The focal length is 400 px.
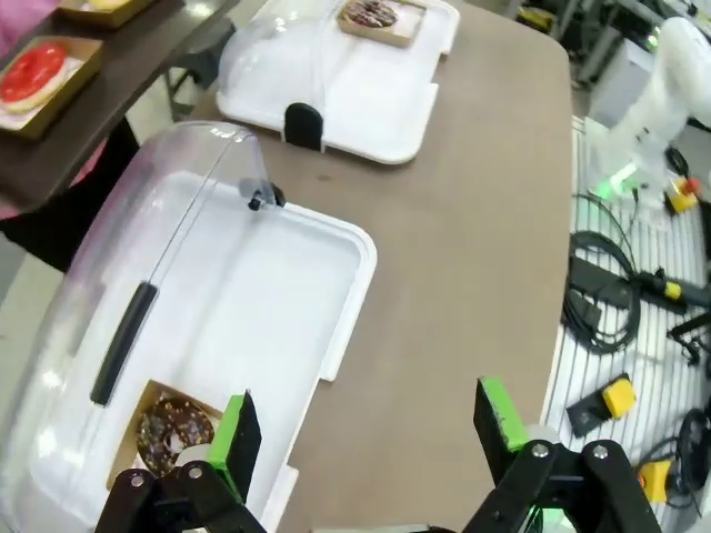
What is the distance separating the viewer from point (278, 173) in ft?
1.71

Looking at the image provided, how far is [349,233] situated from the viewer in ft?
1.54

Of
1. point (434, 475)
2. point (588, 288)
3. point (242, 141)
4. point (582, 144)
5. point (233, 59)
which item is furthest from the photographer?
point (582, 144)

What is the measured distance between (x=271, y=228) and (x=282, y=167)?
0.10 m

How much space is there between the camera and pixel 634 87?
4.849 feet

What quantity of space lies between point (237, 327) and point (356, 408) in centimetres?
16.0

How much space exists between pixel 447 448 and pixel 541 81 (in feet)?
2.17

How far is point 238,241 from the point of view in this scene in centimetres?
47.3

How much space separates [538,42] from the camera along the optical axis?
0.70 meters

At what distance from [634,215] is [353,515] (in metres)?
0.81

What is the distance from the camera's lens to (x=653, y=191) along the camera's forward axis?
69.8 cm

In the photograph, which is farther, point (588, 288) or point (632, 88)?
point (632, 88)

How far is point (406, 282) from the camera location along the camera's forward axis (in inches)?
18.90

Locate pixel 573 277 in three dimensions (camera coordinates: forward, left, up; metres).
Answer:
(0.654, -0.396, -0.010)

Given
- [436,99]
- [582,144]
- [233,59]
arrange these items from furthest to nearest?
[582,144] → [436,99] → [233,59]

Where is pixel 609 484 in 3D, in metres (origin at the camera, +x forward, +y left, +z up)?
(0.073, -0.062, -0.052)

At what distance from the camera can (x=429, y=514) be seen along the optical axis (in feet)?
1.25

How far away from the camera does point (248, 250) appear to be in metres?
0.47

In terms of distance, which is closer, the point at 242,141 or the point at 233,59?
the point at 242,141

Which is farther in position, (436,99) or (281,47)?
(436,99)

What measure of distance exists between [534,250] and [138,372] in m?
0.53

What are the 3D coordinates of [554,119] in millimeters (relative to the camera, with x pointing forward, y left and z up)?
(617, -355, 271)

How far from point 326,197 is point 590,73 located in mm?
2192
